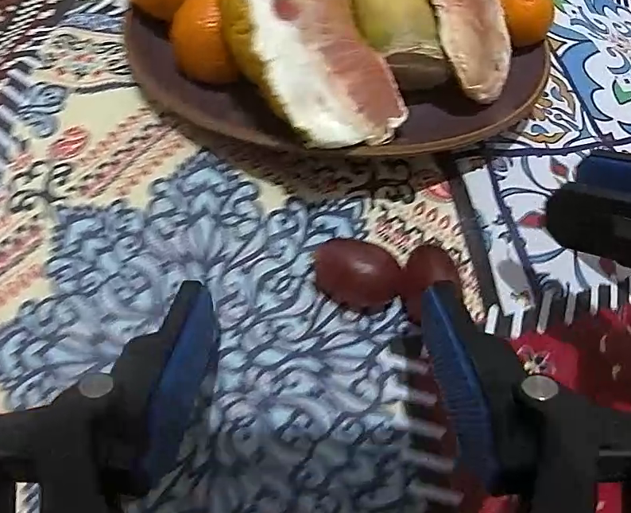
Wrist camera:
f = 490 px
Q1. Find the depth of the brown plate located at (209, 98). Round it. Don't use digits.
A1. seventeen centimetres

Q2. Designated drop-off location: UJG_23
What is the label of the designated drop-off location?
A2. UJG_23

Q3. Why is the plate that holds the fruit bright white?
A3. It is not white; it is dark brown.

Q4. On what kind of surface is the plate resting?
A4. A colorful patterned cloth

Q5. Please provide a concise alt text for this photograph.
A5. A robotic gripper is positioned near two dark red oval objects on a patterned cloth, with a plate of fruit behind them.

